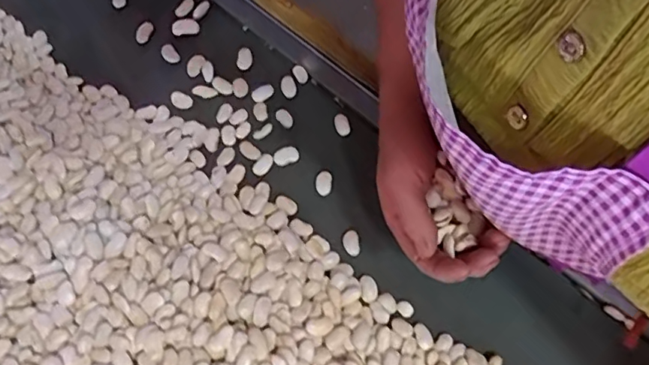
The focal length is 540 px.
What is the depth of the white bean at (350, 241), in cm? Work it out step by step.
Opposite edges: (350, 229), (352, 256)
Real span ≈ 2.2 cm
Span in pixels = √((352 - 350)² + (256 - 229)²) = 27 px
Depth = focal length · real span / span in pixels = 540 · 2.2 / 27 = 44.0 cm
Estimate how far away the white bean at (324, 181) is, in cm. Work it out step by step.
Opposite edges: (324, 170), (322, 196)
Real span ≈ 2.2 cm
Span in pixels = √((324 - 322)² + (196 - 170)²) = 26 px
Depth = focal length · real span / span in pixels = 540 · 2.2 / 26 = 45.7 cm
